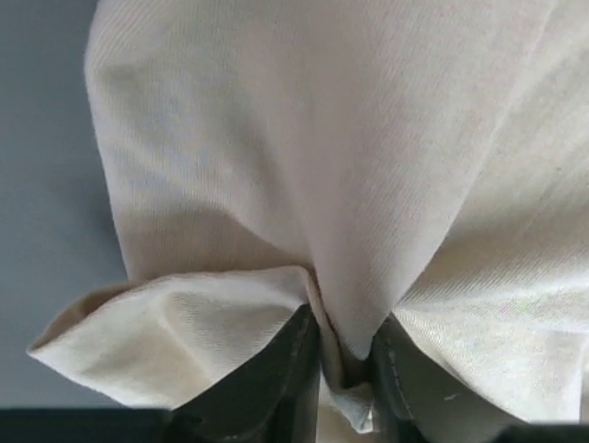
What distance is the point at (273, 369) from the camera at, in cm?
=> The camera is 9.6 cm from the point at (273, 369).
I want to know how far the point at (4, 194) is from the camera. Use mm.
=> 157 mm.
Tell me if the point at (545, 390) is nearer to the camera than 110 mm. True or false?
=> false
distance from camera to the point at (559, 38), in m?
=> It's 0.109 m away.
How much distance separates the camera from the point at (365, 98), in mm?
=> 117 mm from the camera.
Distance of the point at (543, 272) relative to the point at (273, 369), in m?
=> 0.087 m
